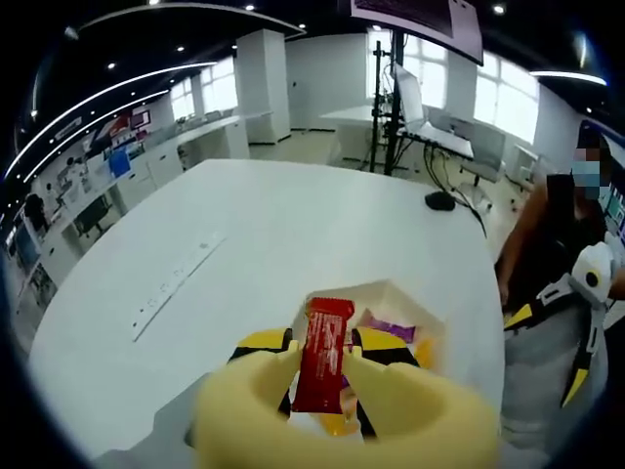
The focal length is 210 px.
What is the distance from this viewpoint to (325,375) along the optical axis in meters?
0.10

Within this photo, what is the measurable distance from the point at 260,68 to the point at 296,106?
1420 millimetres

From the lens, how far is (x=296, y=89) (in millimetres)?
3765

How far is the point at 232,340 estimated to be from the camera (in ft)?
0.80

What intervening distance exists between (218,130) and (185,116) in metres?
3.27

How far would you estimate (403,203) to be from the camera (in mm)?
492

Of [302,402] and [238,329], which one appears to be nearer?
[302,402]

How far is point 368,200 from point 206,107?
5.99 meters

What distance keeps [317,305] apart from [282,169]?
627mm

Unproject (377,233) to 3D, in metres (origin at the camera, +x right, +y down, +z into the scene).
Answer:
(0.113, -0.010, 0.407)

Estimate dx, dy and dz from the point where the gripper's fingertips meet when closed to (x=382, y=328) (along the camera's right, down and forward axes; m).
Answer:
(0.078, 0.062, 0.107)

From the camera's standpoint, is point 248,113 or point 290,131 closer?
point 248,113

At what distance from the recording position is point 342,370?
0.333ft

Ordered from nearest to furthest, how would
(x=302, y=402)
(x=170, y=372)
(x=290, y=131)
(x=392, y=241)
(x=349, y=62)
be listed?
(x=302, y=402), (x=170, y=372), (x=392, y=241), (x=349, y=62), (x=290, y=131)

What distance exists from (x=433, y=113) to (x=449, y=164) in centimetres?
125.3

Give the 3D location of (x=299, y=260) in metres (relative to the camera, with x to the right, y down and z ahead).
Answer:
(-0.039, 0.039, 0.359)

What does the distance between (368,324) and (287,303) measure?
12.3 cm

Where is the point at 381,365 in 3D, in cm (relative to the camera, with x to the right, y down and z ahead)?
(2.5, 5.3, 7.1)

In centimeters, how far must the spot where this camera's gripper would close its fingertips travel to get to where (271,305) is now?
18.6

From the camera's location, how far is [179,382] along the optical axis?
18.0 cm

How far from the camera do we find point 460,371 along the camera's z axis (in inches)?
7.30

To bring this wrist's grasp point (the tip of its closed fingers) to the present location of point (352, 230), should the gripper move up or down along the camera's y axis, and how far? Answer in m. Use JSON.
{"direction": "up", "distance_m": 0.067}

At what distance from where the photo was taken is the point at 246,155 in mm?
2780

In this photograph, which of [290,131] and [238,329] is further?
[290,131]

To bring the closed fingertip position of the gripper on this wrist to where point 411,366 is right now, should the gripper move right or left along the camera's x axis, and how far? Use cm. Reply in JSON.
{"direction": "right", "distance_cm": 3.5}

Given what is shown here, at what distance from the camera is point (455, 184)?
2.25 m

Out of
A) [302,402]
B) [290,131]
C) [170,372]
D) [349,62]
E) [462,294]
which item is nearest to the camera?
[302,402]
